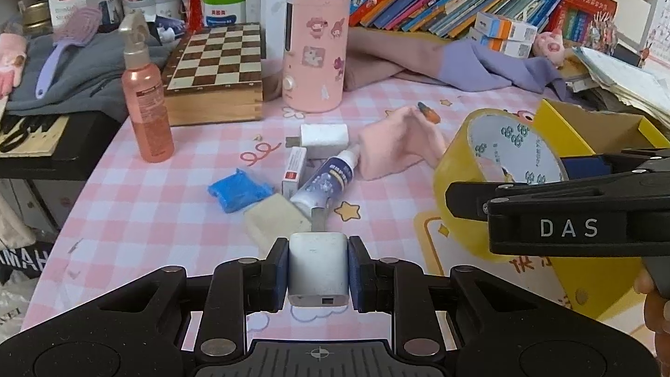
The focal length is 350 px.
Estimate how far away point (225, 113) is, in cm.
43.4
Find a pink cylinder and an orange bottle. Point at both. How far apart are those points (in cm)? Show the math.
Pink cylinder: pixel (316, 9), depth ~ 38.7 cm
Orange bottle: pixel (140, 80), depth ~ 31.3 cm
Gap across the image ~ 20.4 cm
Depth gap = 38.7 - 31.3 = 7.4 cm
Total distance = sqrt(gap across the image**2 + depth gap**2) = sqrt(20.4**2 + 7.4**2) = 21.7 cm
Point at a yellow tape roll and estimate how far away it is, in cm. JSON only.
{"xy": [495, 147], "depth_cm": 22.6}
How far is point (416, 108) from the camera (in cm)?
35.7
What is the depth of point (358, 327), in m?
0.247
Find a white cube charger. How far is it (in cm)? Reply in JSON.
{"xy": [319, 261], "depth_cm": 13.4}
